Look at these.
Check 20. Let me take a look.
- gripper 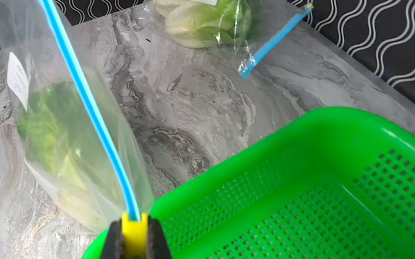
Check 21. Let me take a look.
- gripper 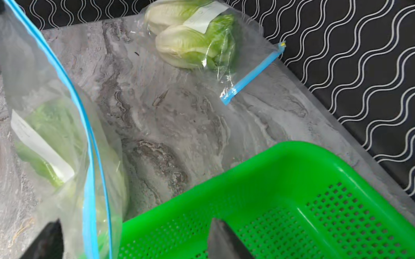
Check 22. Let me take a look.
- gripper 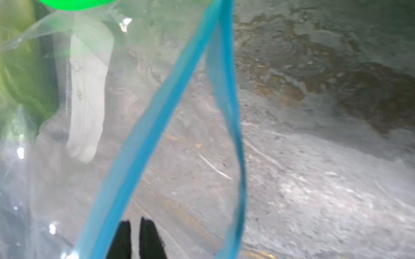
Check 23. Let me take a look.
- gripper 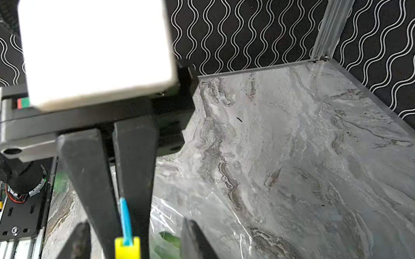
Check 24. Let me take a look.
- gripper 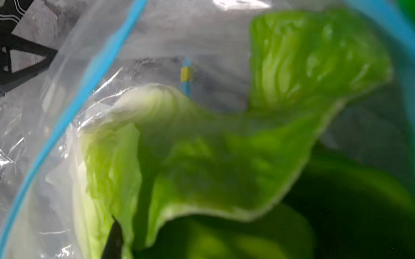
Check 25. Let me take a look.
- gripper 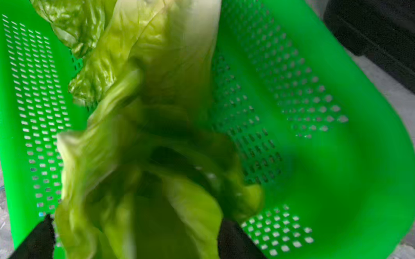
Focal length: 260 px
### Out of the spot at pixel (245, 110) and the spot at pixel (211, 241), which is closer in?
spot at pixel (211, 241)

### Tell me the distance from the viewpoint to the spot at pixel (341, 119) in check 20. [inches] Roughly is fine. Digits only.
14

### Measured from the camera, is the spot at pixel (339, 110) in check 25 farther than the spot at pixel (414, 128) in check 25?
No.

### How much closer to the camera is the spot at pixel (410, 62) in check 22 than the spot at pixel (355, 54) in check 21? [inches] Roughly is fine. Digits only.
16

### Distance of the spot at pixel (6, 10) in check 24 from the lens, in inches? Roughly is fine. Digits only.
19

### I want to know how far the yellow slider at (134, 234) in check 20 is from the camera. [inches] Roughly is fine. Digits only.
3

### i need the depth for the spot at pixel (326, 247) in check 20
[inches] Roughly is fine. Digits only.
14

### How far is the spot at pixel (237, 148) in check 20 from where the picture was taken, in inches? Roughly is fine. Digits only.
17

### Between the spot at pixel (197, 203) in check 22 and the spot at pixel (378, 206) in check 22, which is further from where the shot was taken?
spot at pixel (197, 203) in check 22

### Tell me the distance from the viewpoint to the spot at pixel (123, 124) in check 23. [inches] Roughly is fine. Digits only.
5

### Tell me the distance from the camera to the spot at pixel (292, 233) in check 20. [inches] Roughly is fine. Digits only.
15

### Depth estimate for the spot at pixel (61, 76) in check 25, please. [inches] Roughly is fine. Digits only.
12

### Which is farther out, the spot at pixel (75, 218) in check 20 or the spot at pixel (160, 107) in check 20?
spot at pixel (160, 107) in check 20

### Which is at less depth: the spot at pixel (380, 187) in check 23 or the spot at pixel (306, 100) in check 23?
spot at pixel (380, 187) in check 23

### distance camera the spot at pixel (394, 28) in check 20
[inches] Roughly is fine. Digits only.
19

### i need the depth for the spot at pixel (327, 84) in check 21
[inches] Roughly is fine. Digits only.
24

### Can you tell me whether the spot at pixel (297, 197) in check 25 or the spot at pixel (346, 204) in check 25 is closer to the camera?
spot at pixel (346, 204) in check 25

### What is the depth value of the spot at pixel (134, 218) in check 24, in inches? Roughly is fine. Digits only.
4

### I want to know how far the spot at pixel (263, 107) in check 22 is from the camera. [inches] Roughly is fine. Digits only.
7

